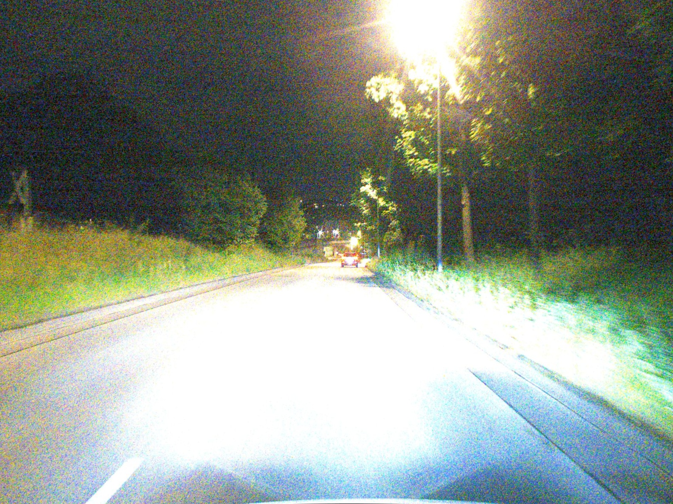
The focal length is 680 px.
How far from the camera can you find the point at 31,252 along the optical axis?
17.0 meters

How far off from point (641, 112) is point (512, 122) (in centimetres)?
619

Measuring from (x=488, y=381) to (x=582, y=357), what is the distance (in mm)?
1350

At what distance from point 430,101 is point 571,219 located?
10080mm

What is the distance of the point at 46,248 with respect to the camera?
18626 millimetres

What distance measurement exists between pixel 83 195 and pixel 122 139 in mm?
9291

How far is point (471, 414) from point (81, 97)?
53.8m

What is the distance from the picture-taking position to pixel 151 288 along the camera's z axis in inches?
772

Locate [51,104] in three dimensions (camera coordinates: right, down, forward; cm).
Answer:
(-2192, -1081, 5248)

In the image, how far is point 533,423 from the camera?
6.25 metres

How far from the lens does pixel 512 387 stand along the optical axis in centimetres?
783

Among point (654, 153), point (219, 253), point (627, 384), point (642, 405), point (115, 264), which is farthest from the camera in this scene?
point (219, 253)

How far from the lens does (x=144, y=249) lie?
85.9ft

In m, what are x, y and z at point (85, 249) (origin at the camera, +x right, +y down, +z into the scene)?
(-7.53, -0.08, 20.49)

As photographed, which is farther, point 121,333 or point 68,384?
point 121,333

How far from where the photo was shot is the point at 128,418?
20.3 feet

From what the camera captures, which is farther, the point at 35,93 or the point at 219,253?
the point at 35,93

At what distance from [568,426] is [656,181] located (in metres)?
17.9

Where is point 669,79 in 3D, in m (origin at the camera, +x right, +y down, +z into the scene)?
(4.19, -2.07, 8.46)

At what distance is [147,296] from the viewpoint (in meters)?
19.0

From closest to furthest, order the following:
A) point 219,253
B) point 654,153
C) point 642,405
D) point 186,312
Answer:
point 642,405 → point 186,312 → point 654,153 → point 219,253

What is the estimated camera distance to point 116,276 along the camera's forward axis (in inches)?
742

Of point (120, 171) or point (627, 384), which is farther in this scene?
point (120, 171)
